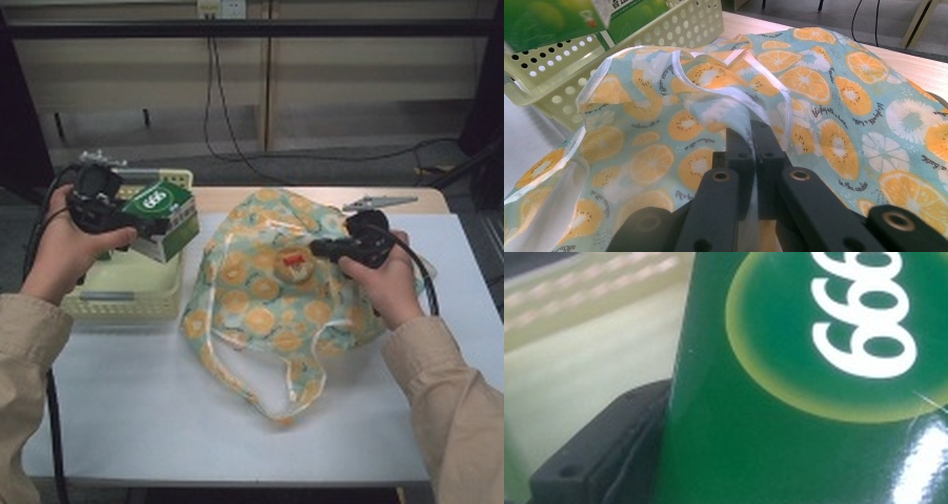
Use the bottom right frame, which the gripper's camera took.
Question: Tell me the distance from the viewpoint to the green box @ [868, 364].
Answer: ~0.073 meters

Question: depth from camera for the surface at [929, 467]
Answer: ~0.064 meters

Question: What depth would a depth sensor at the camera report for the surface at [589, 361]?
Answer: ~0.319 meters

Question: Which one is closer up, the surface at [864, 329] or the surface at [542, 290]?
Answer: the surface at [864, 329]

Question: From the camera, how far is the surface at [596, 472]?
Answer: ~0.067 meters

Question: Is the surface at [576, 353] or the surface at [735, 451] the nearer one?
Answer: the surface at [735, 451]

Question: what is distance between the green box @ [868, 364] and the surface at [929, 467]
Answer: ~0.019 meters

